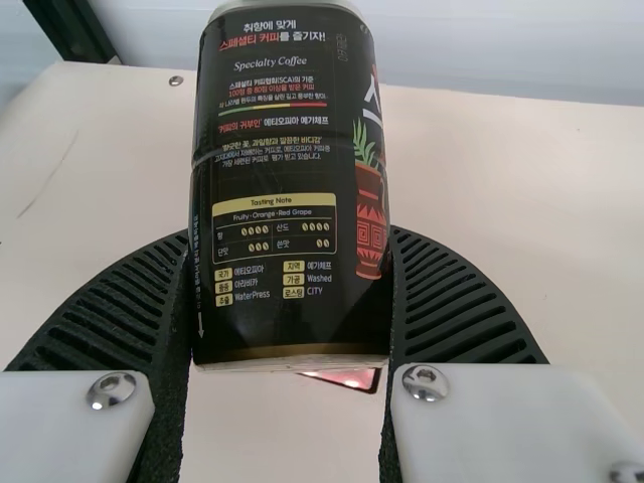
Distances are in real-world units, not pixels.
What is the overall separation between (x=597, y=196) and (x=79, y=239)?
1.159ft

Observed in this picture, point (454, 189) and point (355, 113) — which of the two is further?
point (454, 189)

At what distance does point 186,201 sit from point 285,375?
15.3cm

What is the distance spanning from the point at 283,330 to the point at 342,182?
40mm

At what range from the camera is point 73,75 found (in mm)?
413

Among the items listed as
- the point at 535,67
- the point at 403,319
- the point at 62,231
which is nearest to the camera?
the point at 403,319

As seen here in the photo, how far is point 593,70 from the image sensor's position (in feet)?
1.072

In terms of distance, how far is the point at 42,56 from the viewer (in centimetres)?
52.1

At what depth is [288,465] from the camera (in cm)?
18.8

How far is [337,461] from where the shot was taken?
0.186 meters

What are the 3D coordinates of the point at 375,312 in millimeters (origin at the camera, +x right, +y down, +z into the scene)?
(13, 18, 99)

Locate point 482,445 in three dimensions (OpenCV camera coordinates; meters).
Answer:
(0.022, 0.028, 0.054)

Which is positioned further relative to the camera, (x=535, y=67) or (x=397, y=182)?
(x=535, y=67)

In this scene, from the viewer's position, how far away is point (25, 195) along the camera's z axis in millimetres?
320

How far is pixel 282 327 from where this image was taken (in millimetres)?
93

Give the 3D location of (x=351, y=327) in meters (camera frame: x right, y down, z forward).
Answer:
(0.007, 0.021, 0.095)

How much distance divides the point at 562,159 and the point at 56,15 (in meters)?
0.486

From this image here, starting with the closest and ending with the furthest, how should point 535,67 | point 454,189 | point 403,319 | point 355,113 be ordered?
point 403,319, point 355,113, point 454,189, point 535,67

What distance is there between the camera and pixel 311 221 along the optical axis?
9.7cm

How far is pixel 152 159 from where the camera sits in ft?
1.059

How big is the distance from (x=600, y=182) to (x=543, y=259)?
2.89 inches

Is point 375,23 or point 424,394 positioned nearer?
point 424,394

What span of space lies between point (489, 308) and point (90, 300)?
0.089 m
